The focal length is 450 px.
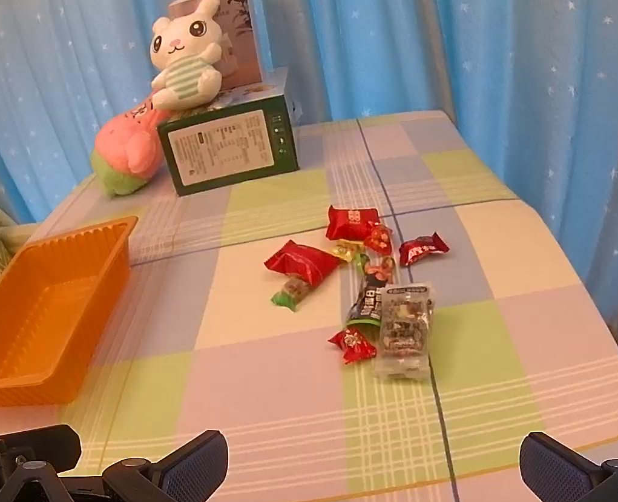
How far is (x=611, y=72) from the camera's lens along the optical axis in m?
0.74

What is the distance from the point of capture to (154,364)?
16.95 inches

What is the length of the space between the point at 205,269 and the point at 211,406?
0.21 meters

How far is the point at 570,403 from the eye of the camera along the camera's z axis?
295mm

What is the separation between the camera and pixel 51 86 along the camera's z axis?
1.14 m

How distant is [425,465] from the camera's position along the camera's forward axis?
0.29 metres

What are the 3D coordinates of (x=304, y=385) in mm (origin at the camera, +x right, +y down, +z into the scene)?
(-5, 113, 372)

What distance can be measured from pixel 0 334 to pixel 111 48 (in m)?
0.79

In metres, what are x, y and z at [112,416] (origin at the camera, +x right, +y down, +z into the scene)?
(-0.192, 0.148, 0.383)

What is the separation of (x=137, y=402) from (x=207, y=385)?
74 mm

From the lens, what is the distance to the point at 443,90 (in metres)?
0.84

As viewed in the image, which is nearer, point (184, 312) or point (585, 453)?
point (585, 453)

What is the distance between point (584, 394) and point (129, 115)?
832 millimetres

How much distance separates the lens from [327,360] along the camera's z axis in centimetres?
39.1

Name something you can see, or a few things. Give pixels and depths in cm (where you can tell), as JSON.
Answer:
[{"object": "clear packet", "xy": [404, 328]}, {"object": "empty orange tray", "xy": [36, 310], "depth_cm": 56.2}]

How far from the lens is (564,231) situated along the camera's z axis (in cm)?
100.3

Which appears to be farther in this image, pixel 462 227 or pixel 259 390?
pixel 462 227

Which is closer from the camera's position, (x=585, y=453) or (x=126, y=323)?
(x=585, y=453)
